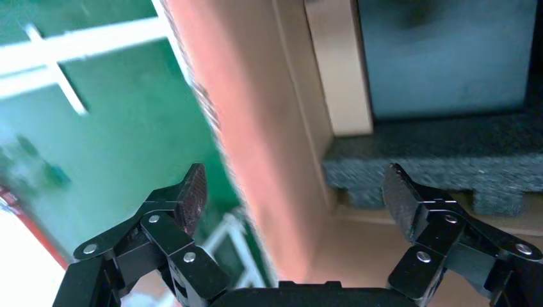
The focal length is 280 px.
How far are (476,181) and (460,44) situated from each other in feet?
0.479

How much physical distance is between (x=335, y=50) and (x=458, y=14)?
126 millimetres

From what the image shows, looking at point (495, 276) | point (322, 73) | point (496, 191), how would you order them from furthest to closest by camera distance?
point (322, 73), point (496, 191), point (495, 276)

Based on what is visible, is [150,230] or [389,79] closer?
[150,230]

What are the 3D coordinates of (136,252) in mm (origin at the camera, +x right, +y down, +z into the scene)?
(-47, 34, 96)

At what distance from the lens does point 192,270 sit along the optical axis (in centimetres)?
8.3

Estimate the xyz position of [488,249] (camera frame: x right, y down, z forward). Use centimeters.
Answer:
(7.5, 3.2, 9.6)

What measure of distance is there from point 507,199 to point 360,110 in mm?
182

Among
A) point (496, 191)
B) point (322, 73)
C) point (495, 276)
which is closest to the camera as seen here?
point (495, 276)

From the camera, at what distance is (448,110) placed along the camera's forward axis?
337 mm

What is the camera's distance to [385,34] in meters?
0.316

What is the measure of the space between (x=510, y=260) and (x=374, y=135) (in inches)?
11.36

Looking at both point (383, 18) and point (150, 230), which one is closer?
point (150, 230)

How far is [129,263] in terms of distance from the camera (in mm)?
96

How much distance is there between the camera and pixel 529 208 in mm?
299

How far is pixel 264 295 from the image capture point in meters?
0.074

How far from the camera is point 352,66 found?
1.112 feet

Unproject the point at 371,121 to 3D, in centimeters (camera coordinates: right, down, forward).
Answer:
(13.2, -4.8, 37.2)

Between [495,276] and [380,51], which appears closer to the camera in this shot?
[495,276]

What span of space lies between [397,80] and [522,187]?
169mm

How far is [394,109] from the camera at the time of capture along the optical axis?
0.362 metres

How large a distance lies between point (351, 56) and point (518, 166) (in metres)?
0.200

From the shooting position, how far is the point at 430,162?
28.3cm
